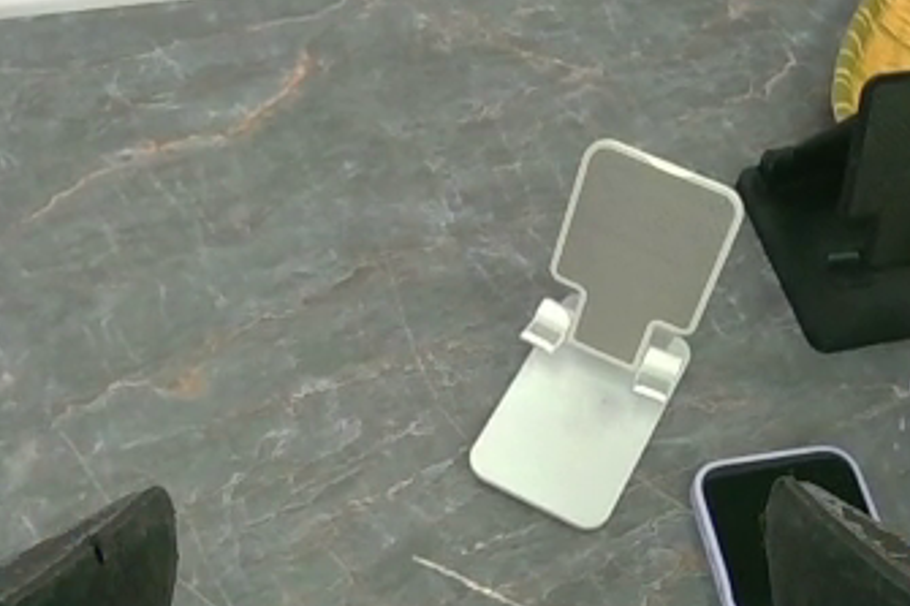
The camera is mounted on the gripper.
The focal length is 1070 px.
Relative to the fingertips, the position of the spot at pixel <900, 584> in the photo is lower.
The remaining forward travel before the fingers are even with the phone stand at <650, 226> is 23 cm.
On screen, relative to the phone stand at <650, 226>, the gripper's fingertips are lower.
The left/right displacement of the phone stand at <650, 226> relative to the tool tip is 7 cm to the right.
